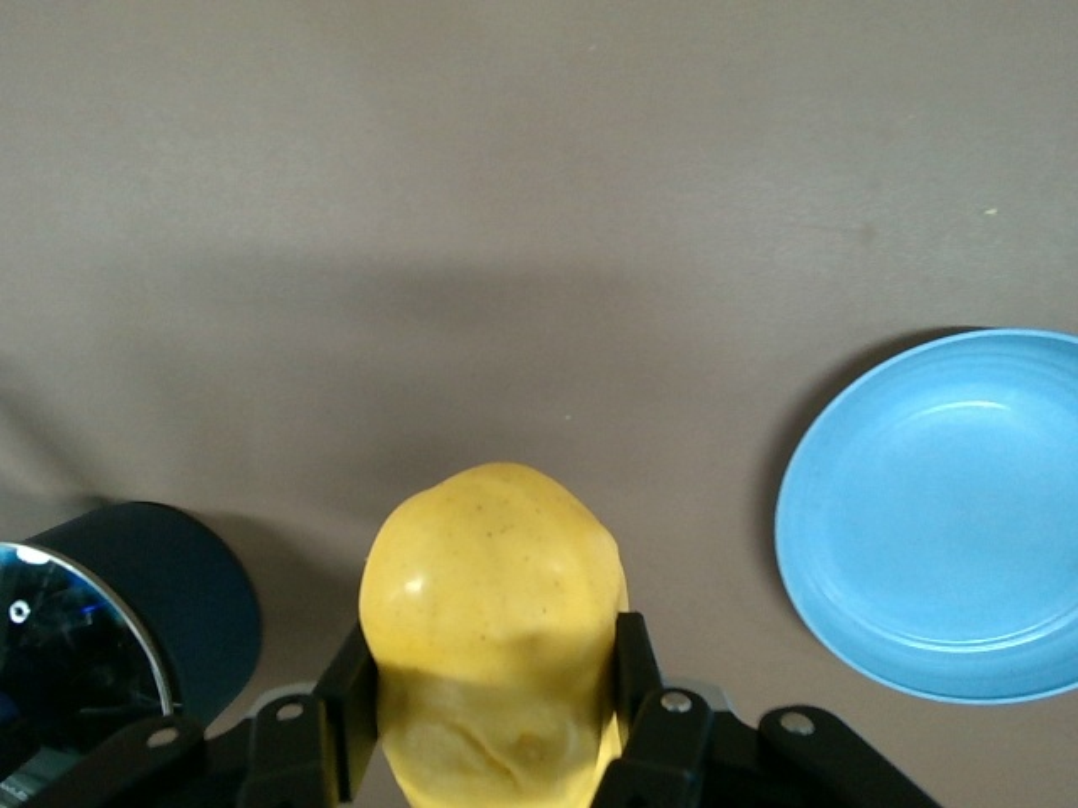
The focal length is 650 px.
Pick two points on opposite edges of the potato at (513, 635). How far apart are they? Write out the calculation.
Actual size ≈ 5.2 cm
Edges: (364, 637), (615, 634)
Size in the image = √((615 - 364)² + (637 - 634)²) = 251 px
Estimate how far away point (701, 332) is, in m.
0.344
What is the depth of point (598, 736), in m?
0.132
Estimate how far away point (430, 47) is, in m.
0.336
